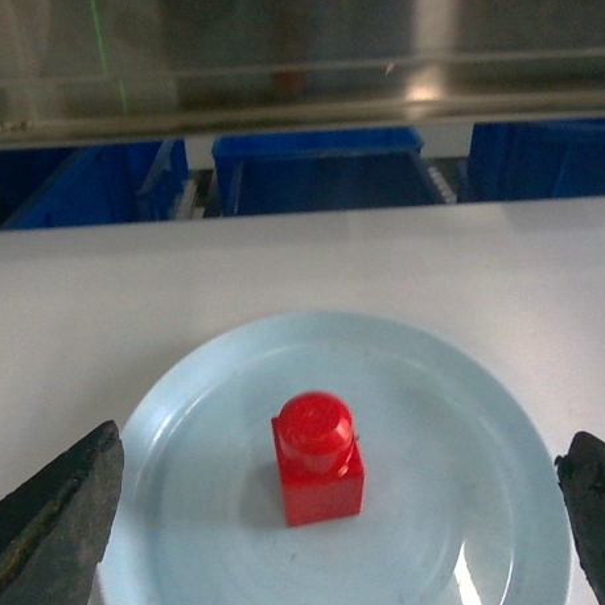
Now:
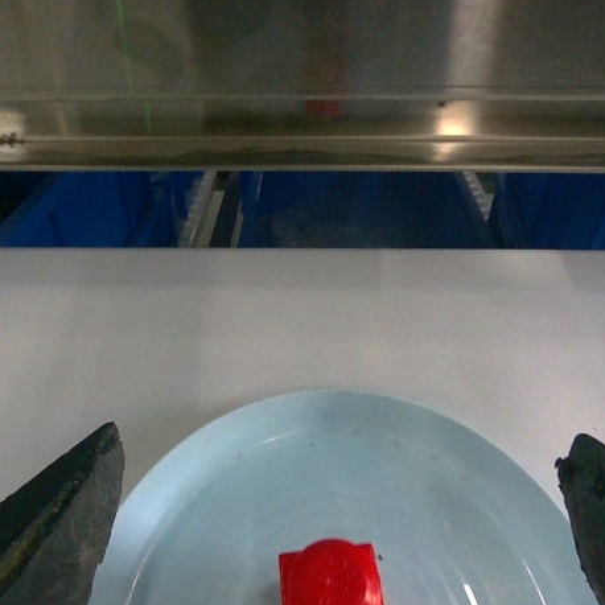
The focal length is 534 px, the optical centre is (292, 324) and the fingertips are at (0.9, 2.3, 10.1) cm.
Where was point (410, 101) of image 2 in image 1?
[368, 67]
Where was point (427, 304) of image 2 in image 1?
[389, 250]
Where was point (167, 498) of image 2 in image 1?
[173, 405]
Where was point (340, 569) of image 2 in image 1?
[319, 406]
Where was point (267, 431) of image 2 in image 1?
[257, 348]
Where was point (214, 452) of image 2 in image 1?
[212, 367]
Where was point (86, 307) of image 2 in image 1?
[90, 272]
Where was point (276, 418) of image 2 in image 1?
[264, 336]
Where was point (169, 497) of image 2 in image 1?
[176, 404]
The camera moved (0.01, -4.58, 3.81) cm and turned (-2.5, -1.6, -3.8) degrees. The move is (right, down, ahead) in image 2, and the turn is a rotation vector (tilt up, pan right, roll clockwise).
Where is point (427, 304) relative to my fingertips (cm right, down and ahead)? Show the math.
Same point in image 1: (389, 250)
Lens distortion: small
With the camera's turn undone = (389, 250) rotated by (2.5, 1.6, 3.8) degrees = (411, 233)
Disparity in y = 233 - 304 = -71 px
Pixels from centre = 233 - 324 = -91 px
Depth = (focal length * move down - pixels from centre * move ahead) / disparity = (534 * (-4.58) - (-91) * 3.81) / (-71) = (-2445.72 - (-346.71)) / (-71) = -2099.01 / (-71) = 29.6 cm
Right of the camera = (x - centre x) * depth / focal length = (427 - 292) * 29.6 / 534 = 7.5 cm
Down from the camera = (y - centre y) * depth / focal length = (304 - 324) * 29.6 / 534 = -1.1 cm
From the fingertips = (right, down, depth) - fingertips = (7.5, -1.1, 29.6) - (0.9, 2.3, 10.1) = (6.6, -3.4, 19.5) cm
Between the fingers? no
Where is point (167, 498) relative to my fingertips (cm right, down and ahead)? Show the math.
Same point in image 1: (173, 405)
Lens distortion: small
With the camera's turn undone = (173, 405) rotated by (2.5, 1.6, 3.8) degrees = (185, 373)
Disparity in y = 373 - 498 = -125 px
Pixels from centre = 373 - 324 = 49 px
Depth = (focal length * move down - pixels from centre * move ahead) / disparity = (534 * (-4.58) - 49 * 3.81) / (-125) = (-2445.72 - 186.69) / (-125) = -2632.41 / (-125) = 21.1 cm
Right of the camera = (x - centre x) * depth / focal length = (167 - 292) * 21.1 / 534 = -4.9 cm
Down from the camera = (y - centre y) * depth / focal length = (498 - 324) * 21.1 / 534 = 6.9 cm
From the fingertips = (right, down, depth) - fingertips = (-4.9, 6.9, 21.1) - (0.9, 2.3, 10.1) = (-5.8, 4.6, 11.0) cm
Between the fingers? no
